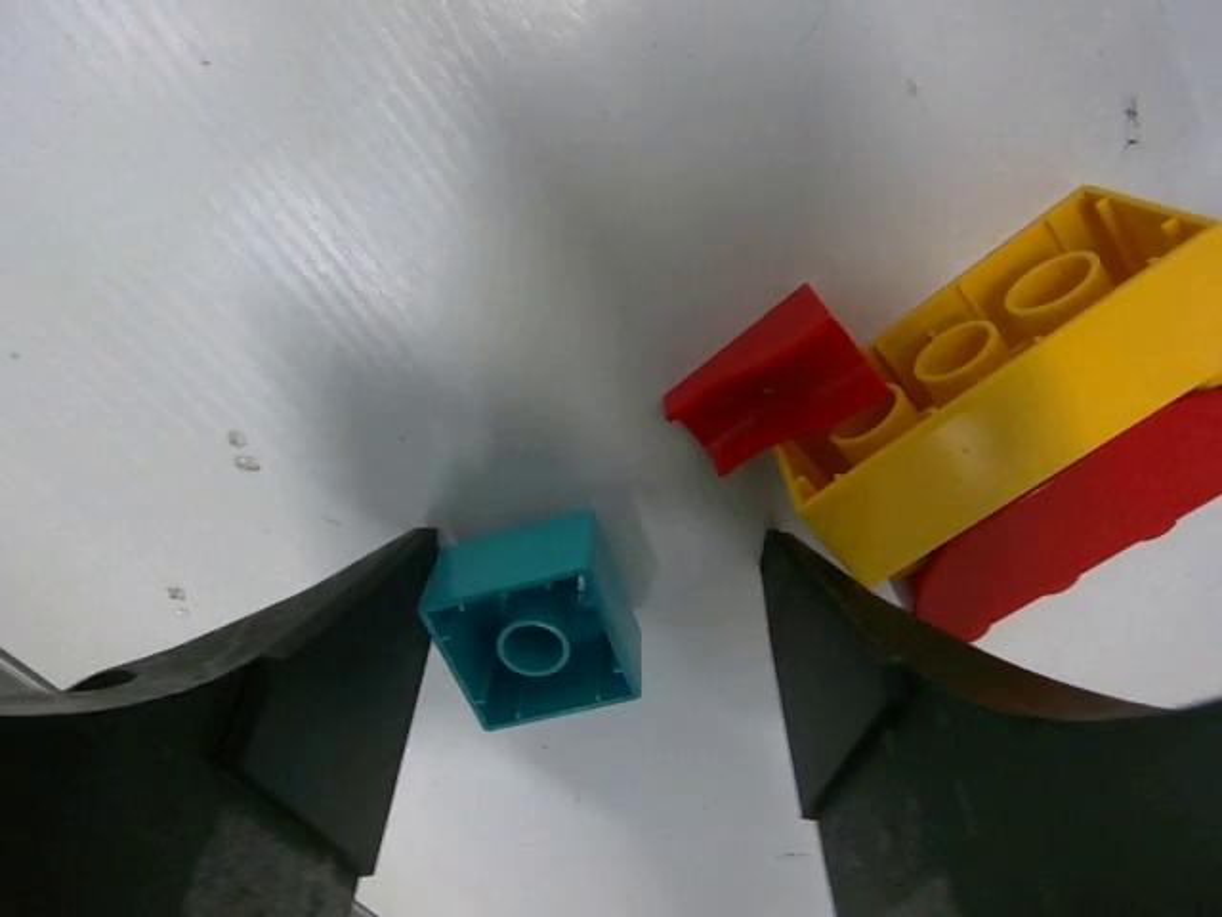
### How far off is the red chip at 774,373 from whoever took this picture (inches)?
The depth is 4.6 in.

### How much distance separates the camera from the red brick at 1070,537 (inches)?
I'd say 4.3 in.

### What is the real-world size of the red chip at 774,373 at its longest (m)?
Probably 0.031 m.

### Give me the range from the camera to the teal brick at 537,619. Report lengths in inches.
Estimated at 5.1 in.

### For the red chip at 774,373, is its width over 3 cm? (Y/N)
N.

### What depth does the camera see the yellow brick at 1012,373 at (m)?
Estimated at 0.097 m.

